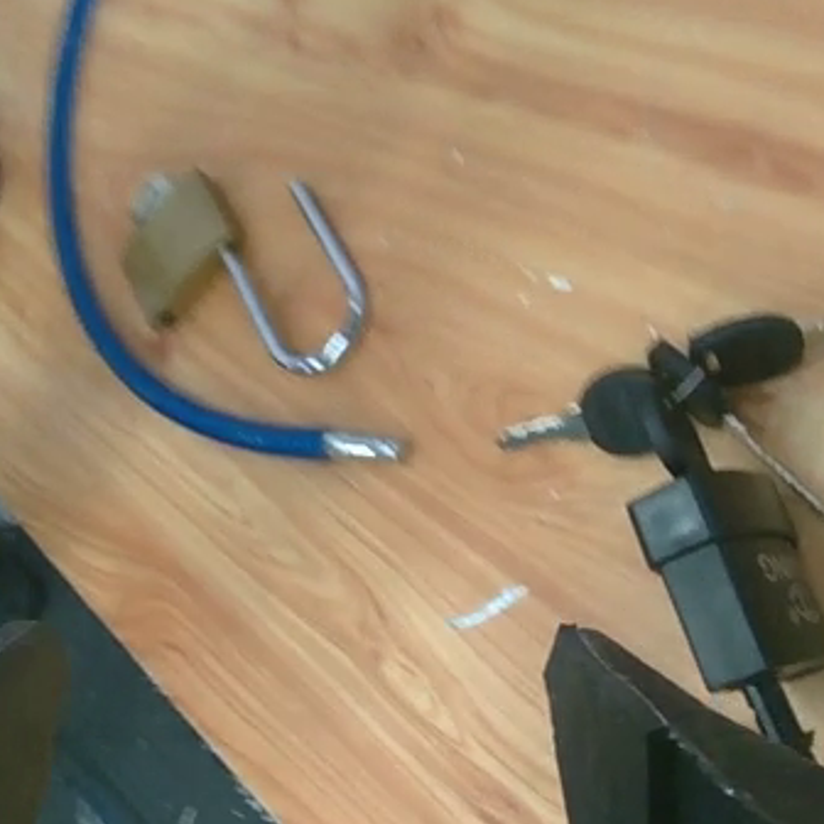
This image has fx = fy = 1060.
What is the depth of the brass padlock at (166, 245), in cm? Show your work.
Physical size ≈ 5.7 cm
Edge pixels: (131, 286), (215, 190)
Size in the image = √((215 - 131)² + (286 - 190)²) = 128 px
Distance = focal length · physical size / size in the image = 1060 · 5.7 / 128 = 47.2 cm
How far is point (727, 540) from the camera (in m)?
0.235
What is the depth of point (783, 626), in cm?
23.2
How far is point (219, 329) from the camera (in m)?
0.442
